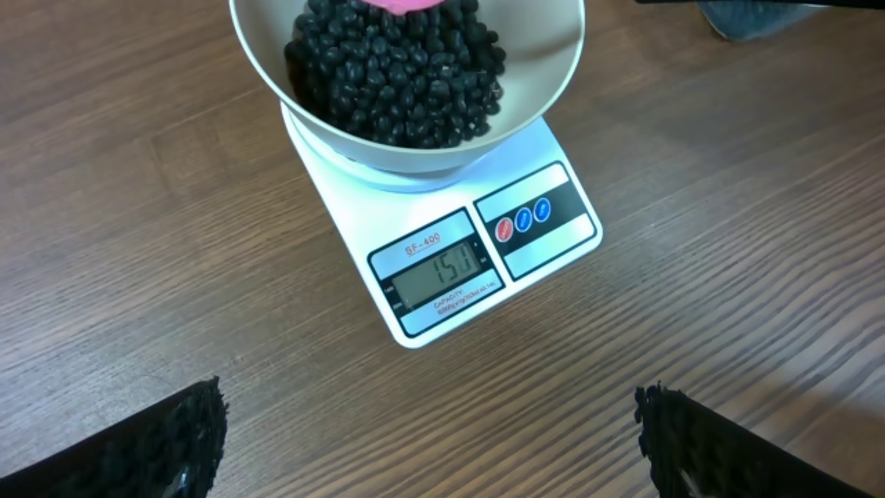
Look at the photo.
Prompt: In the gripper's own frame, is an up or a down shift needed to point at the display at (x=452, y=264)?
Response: It's down in the gripper's frame.

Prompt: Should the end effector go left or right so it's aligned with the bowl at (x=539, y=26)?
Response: I'd say right.

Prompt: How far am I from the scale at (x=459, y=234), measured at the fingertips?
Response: Distance is 18.3 cm.

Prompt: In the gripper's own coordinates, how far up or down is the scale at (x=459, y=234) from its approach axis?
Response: Shift 3.9 cm down.

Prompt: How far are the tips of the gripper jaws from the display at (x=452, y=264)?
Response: The display at (x=452, y=264) is 17.8 cm away.

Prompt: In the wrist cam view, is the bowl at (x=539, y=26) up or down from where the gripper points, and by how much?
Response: Just 7.4 cm up.

